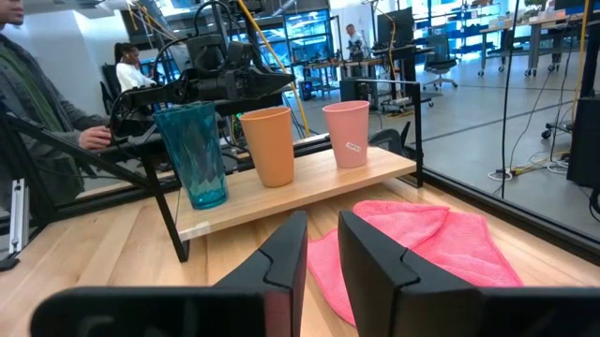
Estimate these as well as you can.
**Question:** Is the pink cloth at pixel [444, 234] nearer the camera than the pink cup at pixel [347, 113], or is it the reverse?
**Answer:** pink cloth

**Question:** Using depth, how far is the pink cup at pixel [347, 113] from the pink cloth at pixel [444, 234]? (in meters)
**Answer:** 0.241

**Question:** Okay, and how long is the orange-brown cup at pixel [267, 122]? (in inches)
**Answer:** 5.4

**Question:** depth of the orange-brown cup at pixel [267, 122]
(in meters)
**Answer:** 0.469

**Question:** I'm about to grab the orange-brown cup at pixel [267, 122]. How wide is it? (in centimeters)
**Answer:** 6.9

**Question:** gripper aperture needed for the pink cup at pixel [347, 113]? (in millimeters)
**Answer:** 65

